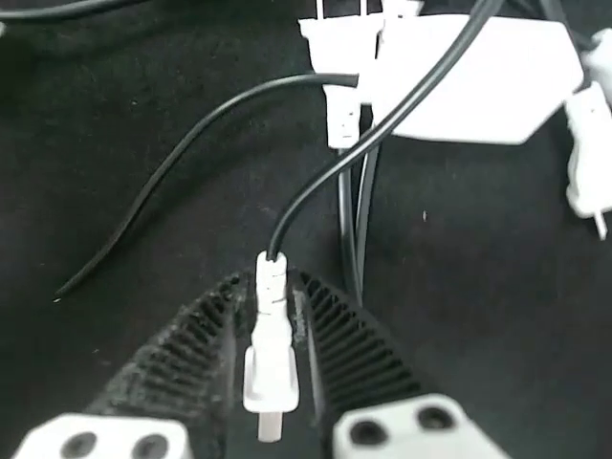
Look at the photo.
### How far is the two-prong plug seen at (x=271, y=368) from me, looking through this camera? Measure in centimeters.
About 11.9 centimeters.

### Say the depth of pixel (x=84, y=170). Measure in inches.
About 5.8 inches.

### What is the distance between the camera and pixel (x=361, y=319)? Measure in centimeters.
About 10.6 centimeters.

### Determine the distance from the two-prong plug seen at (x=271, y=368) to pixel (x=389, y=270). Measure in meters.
About 0.059 meters.

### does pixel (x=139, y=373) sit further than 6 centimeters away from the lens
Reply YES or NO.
YES.

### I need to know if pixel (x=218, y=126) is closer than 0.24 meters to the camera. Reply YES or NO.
YES.

